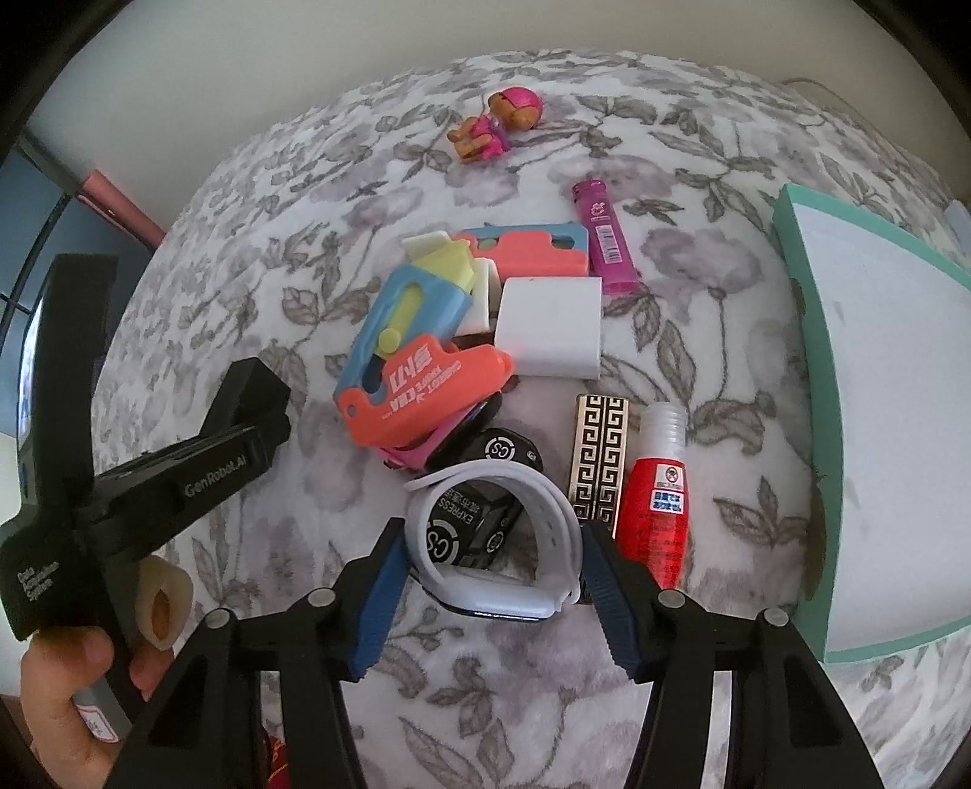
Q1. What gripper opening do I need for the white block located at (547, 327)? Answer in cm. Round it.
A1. 4

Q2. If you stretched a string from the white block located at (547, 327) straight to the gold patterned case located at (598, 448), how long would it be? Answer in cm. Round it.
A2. 5

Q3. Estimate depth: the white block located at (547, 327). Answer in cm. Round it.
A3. 14

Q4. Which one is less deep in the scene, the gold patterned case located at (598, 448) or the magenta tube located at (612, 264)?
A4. gold patterned case

